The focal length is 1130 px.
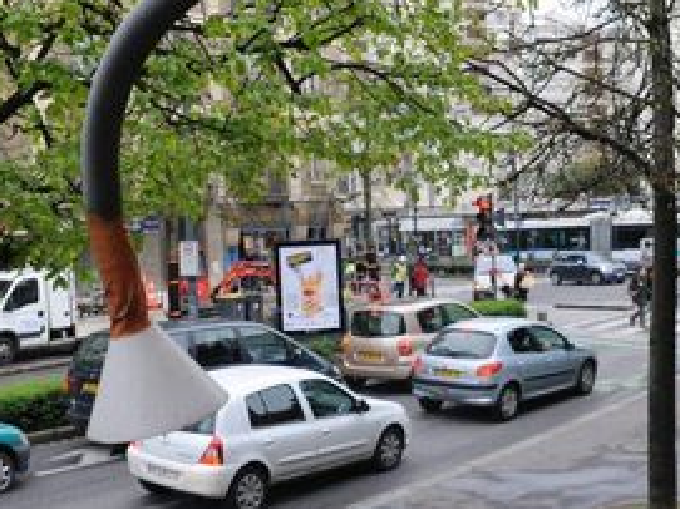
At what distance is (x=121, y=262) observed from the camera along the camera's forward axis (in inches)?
105

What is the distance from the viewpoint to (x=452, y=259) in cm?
6080

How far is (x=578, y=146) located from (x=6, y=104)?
305 inches

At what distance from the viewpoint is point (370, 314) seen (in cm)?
2127

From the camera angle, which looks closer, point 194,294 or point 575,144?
point 575,144

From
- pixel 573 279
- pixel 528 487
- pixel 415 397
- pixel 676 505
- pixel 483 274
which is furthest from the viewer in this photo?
pixel 573 279

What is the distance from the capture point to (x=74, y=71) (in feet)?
18.4

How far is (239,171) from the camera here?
709 cm

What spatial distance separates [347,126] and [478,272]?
98.6 ft

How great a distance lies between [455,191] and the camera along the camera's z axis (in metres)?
7.48

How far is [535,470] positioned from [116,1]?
9.71 m

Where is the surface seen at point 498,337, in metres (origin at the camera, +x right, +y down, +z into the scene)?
(2.46, 1.32, 18.35)

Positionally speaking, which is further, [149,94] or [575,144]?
[575,144]

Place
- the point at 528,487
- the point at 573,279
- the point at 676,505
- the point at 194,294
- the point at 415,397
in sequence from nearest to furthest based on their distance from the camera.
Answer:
the point at 676,505 → the point at 528,487 → the point at 415,397 → the point at 194,294 → the point at 573,279

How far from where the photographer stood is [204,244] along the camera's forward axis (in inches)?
1750

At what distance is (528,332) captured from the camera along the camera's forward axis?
19.2 metres

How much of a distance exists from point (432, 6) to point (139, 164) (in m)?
2.06

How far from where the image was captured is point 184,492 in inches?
489

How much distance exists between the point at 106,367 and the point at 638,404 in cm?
1742

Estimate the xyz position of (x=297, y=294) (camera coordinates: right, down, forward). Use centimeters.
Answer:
(-91, 85, 2392)

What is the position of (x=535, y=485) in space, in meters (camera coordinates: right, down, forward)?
(2.25, 2.70, 13.54)

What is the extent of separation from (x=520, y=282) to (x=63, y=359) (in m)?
15.9

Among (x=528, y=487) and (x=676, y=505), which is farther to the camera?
(x=528, y=487)
